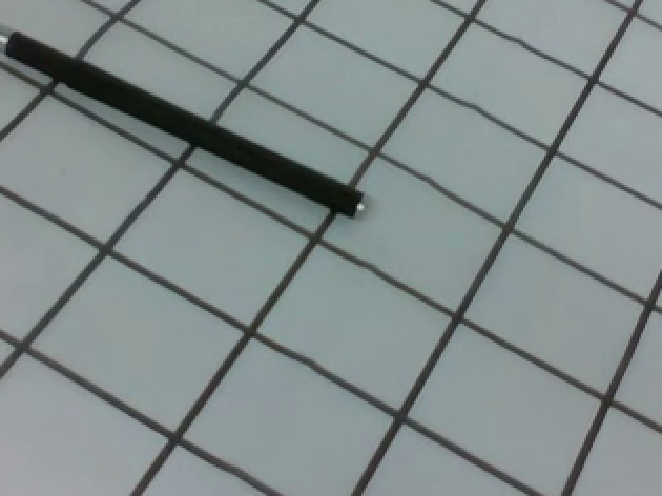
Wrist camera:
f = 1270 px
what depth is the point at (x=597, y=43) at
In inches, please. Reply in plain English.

The distance between the lens and the point at (x=597, y=43) is 16.9 inches.

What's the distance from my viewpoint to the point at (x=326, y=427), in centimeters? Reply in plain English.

The point at (x=326, y=427) is at a depth of 33.1 centimeters.

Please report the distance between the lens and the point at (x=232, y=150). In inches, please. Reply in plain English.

The depth of the point at (x=232, y=150) is 14.8 inches.

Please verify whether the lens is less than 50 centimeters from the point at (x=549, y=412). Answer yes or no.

Yes.

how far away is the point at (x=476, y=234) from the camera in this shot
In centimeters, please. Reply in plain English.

In camera coordinates, the point at (x=476, y=234) has a depth of 37.4 centimeters.

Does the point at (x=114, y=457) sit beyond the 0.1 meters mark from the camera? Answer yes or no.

Yes.

